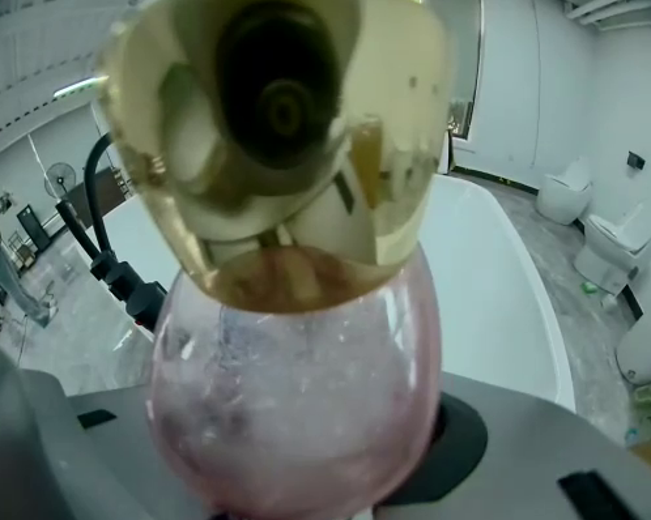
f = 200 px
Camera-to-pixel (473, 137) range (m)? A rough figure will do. around 1.9 metres
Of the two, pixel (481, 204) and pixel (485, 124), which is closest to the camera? pixel (481, 204)
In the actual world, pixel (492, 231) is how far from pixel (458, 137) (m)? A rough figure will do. around 2.7 metres
